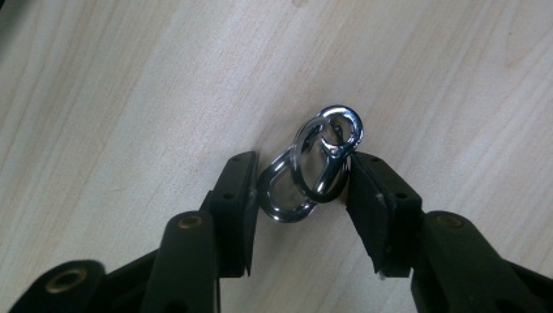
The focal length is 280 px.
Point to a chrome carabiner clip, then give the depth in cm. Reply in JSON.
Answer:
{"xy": [313, 163], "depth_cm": 9.4}

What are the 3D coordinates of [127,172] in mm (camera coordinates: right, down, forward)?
(-58, 7, 110)

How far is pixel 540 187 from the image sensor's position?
113 millimetres

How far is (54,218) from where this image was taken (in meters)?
0.111

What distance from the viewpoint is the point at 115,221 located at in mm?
111

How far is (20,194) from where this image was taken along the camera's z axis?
10.9 centimetres

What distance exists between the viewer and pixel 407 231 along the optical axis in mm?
69

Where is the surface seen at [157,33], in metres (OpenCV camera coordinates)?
(-0.044, -0.046, 0.105)

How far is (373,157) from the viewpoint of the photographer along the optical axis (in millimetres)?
89

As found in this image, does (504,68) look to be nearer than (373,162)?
No

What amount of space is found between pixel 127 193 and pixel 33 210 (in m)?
0.038

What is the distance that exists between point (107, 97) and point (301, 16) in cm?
7.9

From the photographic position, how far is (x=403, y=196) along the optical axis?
0.070 meters

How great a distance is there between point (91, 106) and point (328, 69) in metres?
0.091

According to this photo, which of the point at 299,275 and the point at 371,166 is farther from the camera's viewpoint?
the point at 299,275

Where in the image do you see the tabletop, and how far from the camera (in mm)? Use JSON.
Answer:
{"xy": [131, 78], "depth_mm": 106}

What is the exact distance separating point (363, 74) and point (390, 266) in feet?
0.226

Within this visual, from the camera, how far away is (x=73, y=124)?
0.352ft
